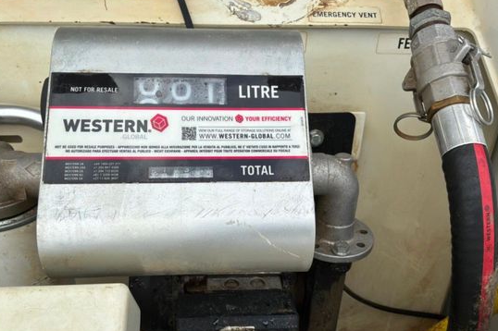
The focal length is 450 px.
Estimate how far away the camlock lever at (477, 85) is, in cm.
42.0
